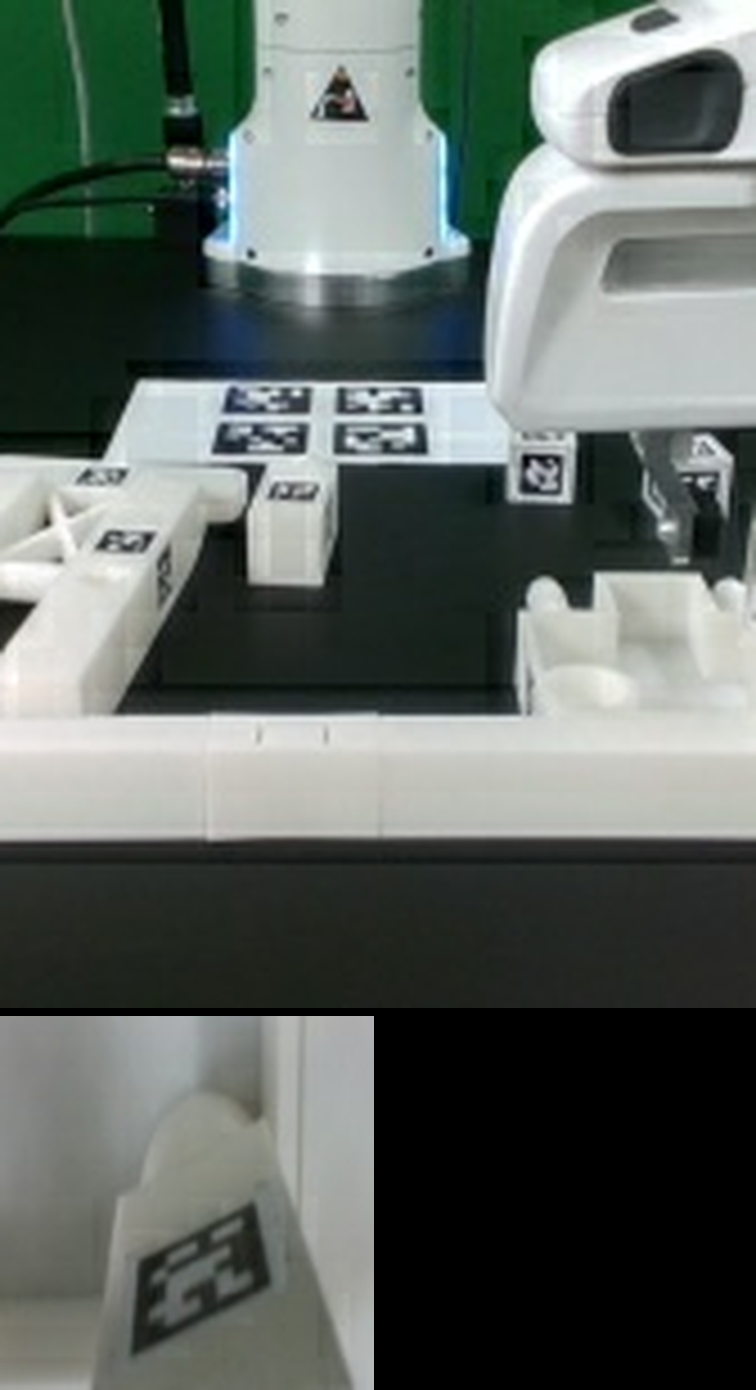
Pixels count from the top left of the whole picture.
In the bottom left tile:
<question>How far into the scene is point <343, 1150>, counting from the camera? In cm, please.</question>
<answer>12.3 cm.</answer>
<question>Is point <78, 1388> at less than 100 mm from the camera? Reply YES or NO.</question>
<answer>NO.</answer>
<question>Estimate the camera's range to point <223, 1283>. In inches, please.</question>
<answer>3.6 in.</answer>
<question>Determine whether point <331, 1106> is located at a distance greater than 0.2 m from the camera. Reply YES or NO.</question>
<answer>NO.</answer>
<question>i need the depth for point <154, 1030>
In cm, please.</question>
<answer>14.8 cm.</answer>
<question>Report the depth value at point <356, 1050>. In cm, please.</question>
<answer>12.0 cm.</answer>
